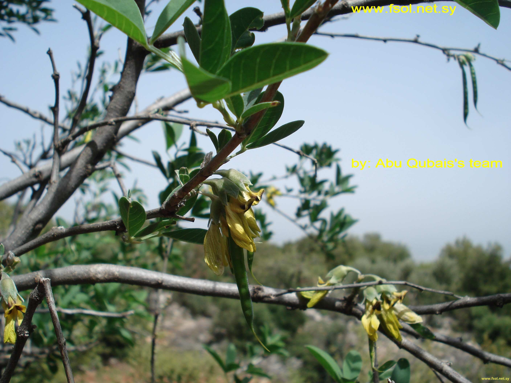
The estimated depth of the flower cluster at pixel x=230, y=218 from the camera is 12.8 cm.
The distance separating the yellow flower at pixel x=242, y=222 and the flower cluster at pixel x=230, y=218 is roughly 0.5 cm.
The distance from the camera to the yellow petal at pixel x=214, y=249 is 13.7 cm.
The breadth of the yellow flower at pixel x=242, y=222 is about 0.9 cm.
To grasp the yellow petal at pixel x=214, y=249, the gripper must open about 0.8 cm.
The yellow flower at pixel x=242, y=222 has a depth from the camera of 12.9 cm.
